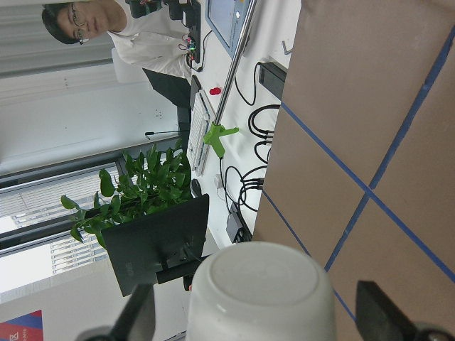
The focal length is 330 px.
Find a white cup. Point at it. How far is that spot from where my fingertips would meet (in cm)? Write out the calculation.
Where the fingertips would meet: pixel (253, 289), depth ≈ 16.0 cm
White cup: pixel (259, 290), depth ≈ 12.2 cm
Forward = object depth - fingertip depth = 12.2 - 16.0 = -3.8 cm
Right of the fingertips ≈ 0.0 cm
Down from the fingertips ≈ -1.3 cm
Distance = sqrt(forward^2 + right^2 + down^2) = sqrt((-3.8)^2 + 0.0^2 + (-1.3)^2) = 4.0 cm
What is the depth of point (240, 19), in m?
0.758
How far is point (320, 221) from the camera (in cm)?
59.6
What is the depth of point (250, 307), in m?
0.116
